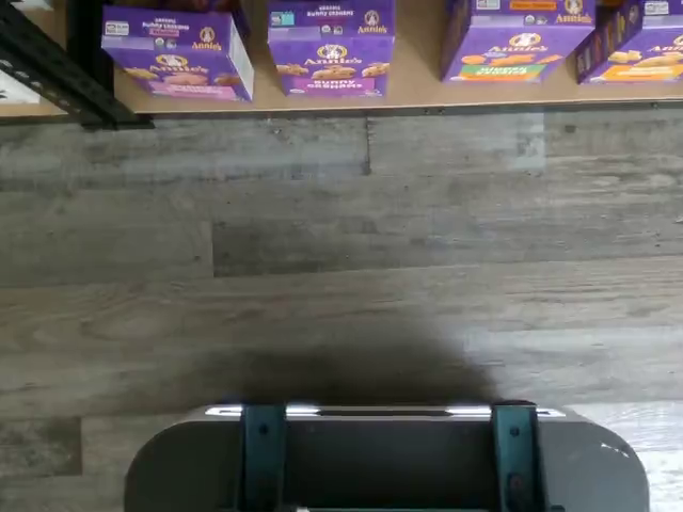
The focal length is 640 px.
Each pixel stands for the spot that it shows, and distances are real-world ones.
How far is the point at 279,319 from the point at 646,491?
528 mm

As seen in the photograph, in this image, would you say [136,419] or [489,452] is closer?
[489,452]

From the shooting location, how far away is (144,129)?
0.971m

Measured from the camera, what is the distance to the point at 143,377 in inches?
37.45

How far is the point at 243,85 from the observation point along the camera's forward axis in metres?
0.821

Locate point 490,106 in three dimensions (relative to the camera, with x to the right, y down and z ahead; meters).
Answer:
(0.201, -0.232, 0.930)

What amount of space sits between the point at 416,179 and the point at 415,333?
9.05 inches

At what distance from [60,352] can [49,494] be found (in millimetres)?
205

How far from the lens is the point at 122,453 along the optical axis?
0.945 metres

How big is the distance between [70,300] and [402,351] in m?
0.497

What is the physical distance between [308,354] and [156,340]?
0.226m

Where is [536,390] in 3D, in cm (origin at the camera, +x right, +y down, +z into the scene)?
(27.3, 18.2, 95.1)

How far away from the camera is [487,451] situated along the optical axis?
0.636 metres

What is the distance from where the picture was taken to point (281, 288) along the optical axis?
0.956 meters

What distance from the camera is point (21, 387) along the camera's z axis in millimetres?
950

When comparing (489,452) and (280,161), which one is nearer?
(489,452)

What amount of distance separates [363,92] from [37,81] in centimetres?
40.1

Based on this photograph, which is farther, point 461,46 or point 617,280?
point 617,280

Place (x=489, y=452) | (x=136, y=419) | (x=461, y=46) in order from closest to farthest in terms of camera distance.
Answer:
(x=489, y=452), (x=461, y=46), (x=136, y=419)

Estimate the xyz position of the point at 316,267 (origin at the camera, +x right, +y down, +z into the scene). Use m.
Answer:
(-0.051, -0.001, 0.957)

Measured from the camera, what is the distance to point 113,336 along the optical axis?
954mm

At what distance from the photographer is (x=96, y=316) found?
3.136 ft

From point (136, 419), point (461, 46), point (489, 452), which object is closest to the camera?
point (489, 452)
